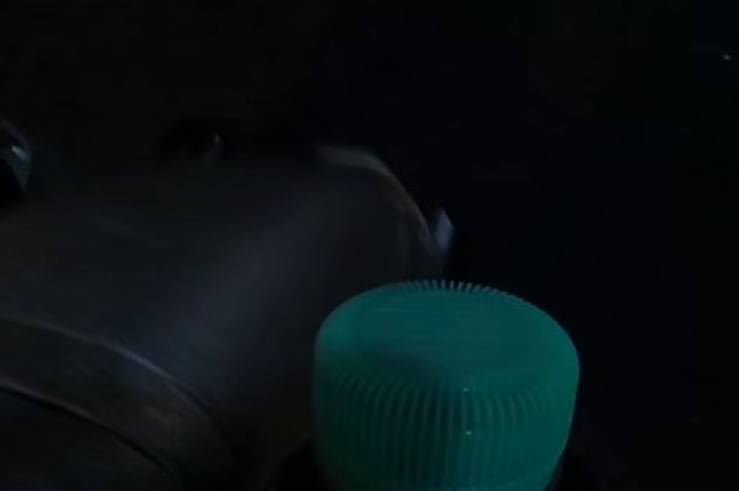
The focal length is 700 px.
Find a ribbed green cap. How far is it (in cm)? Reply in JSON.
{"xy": [445, 399], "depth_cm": 7.1}
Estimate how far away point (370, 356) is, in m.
0.075
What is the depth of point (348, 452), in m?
0.076
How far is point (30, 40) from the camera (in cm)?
61.4
